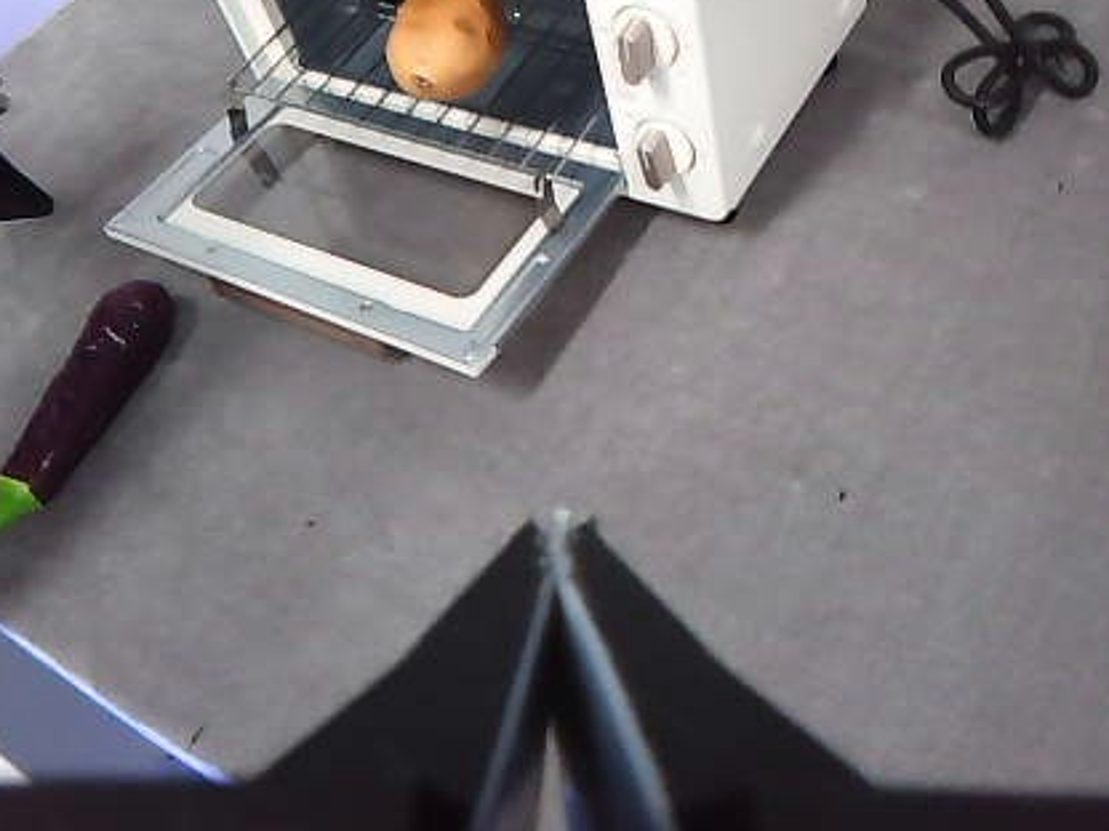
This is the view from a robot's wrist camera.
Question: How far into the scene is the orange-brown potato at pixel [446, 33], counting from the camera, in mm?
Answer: 667 millimeters.

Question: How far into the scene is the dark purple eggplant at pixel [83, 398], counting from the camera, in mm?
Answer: 689 millimeters.

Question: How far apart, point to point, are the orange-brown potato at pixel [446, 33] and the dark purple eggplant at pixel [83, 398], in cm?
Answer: 29.3 centimeters.

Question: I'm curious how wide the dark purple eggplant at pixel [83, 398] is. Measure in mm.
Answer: 41 millimeters.

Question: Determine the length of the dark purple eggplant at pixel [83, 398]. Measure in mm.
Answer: 160 millimeters.

